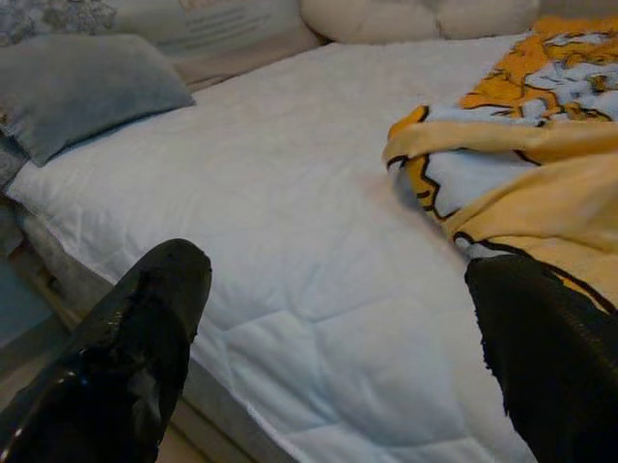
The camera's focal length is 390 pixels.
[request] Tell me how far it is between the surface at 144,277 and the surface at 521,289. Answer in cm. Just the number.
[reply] 7.6
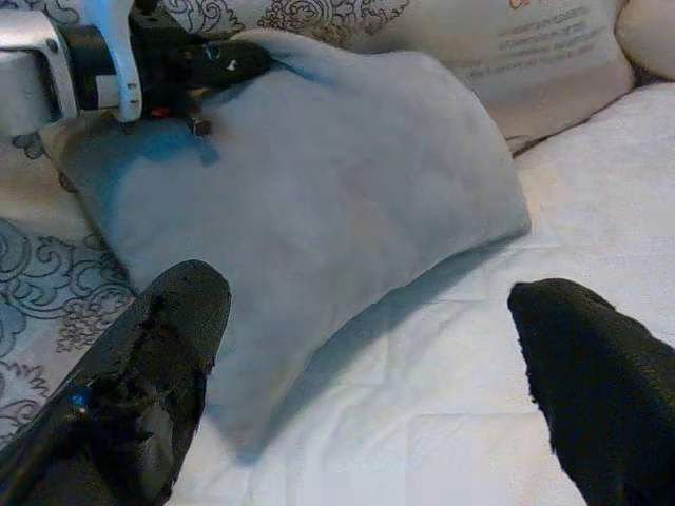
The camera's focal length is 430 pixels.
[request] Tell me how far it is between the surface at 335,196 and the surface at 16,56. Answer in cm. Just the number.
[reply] 19.4
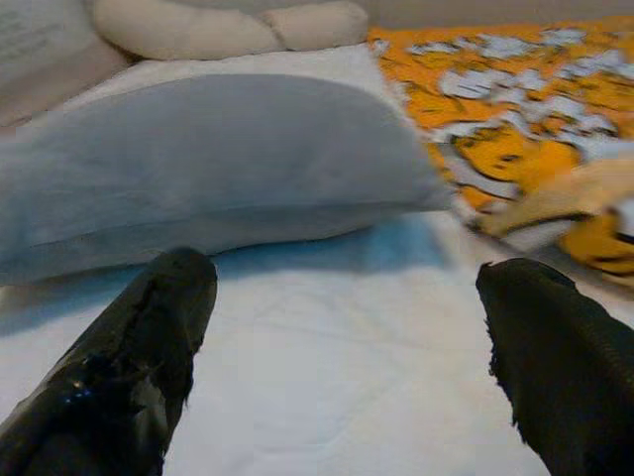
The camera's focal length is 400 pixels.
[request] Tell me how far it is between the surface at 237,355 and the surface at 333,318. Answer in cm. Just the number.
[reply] 8.2
